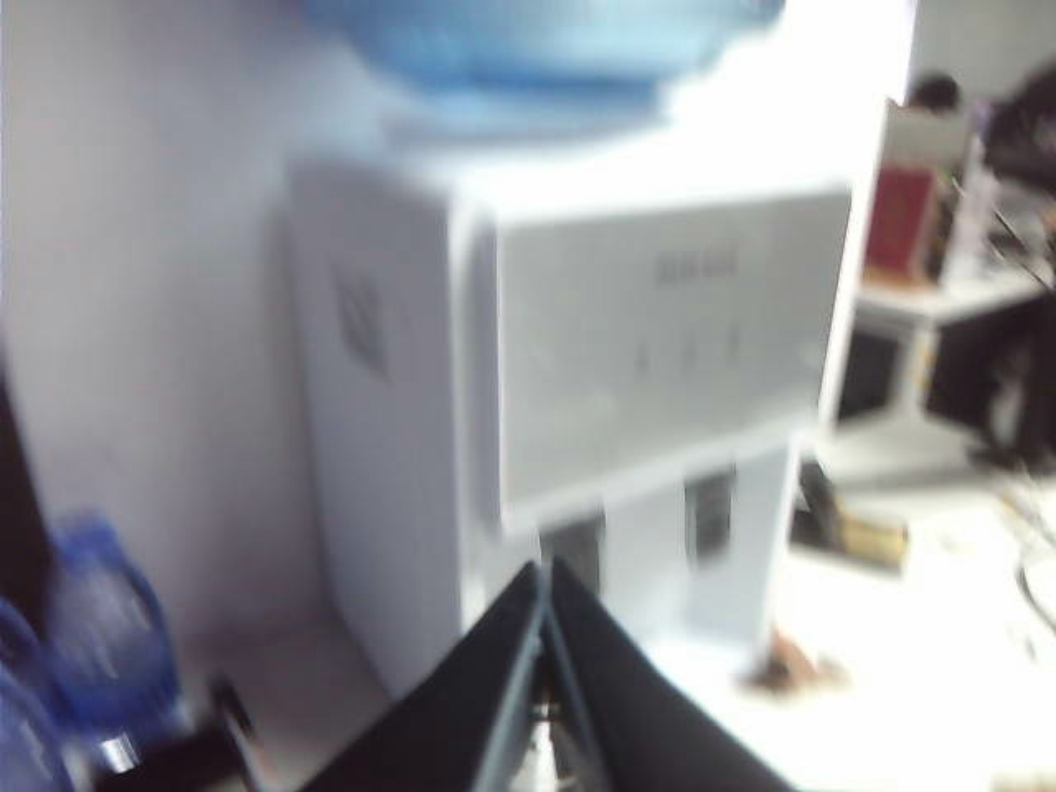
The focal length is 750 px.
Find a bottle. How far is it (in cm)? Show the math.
Pixel: (111, 660)
Edge pixels: (74, 520), (138, 761)
Size in the image = sqrt((138 - 74)^2 + (761 - 520)^2) = 249 px
Physical size ≈ 16.5 cm
Distance from the camera = focal length * physical size / size in the image = 750 * 16.5 / 249 = 49.7 cm
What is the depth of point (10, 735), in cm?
39.1
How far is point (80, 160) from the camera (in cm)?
46.4
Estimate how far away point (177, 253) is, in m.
0.512
